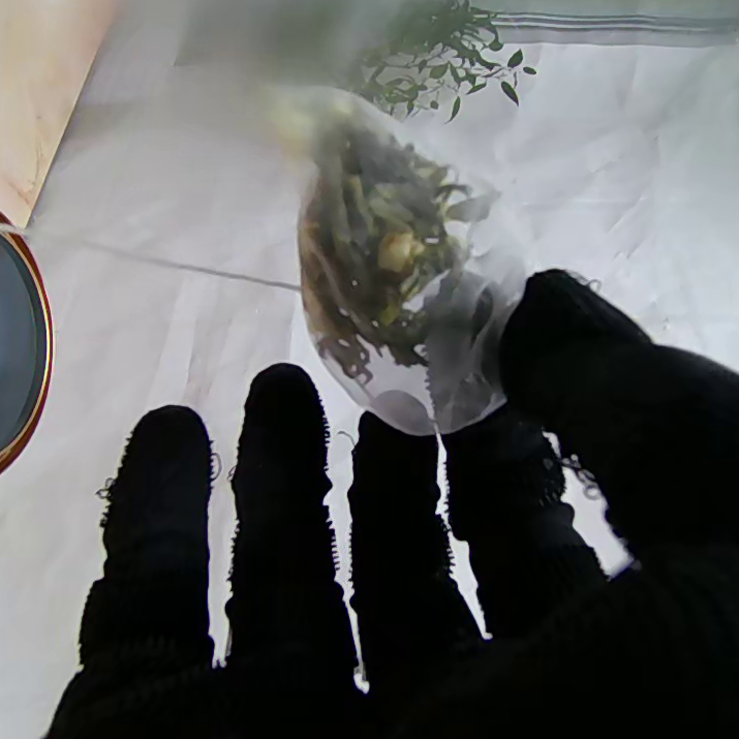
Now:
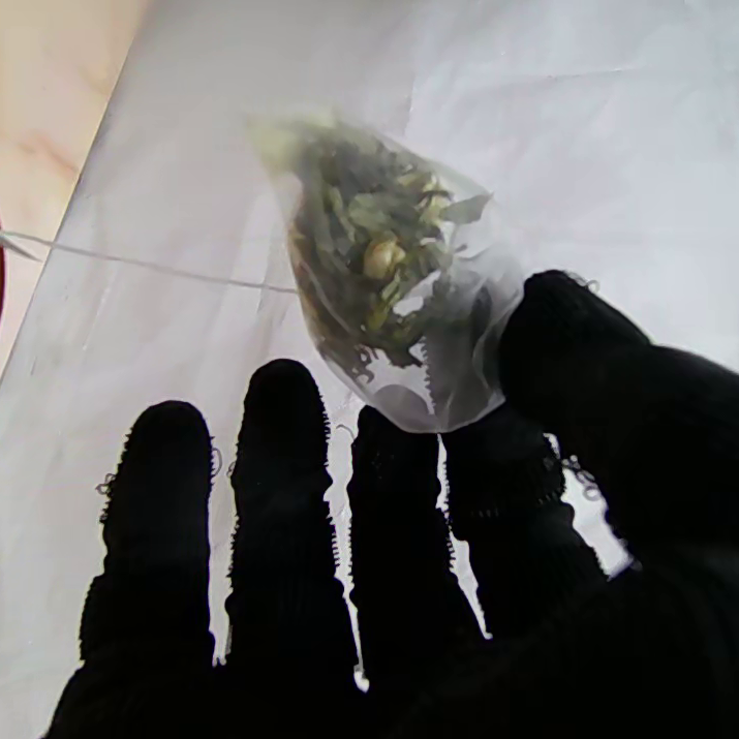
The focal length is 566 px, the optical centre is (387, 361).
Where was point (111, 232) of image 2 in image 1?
hidden
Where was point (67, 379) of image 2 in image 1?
hidden
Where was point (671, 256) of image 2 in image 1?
hidden
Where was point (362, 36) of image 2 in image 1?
[254, 171]
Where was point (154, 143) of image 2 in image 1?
[75, 249]
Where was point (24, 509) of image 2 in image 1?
out of view
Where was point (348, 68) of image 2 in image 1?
[245, 196]
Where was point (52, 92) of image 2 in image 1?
out of view
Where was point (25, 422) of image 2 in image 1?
out of view
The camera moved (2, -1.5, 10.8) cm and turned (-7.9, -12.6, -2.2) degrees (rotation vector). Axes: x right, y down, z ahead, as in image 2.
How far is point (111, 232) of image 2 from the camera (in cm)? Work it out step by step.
In image 1: hidden, so can't triangulate
Depth: about 41.1 cm
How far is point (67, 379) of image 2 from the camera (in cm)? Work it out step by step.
In image 1: hidden, so can't triangulate
Depth: about 35.1 cm
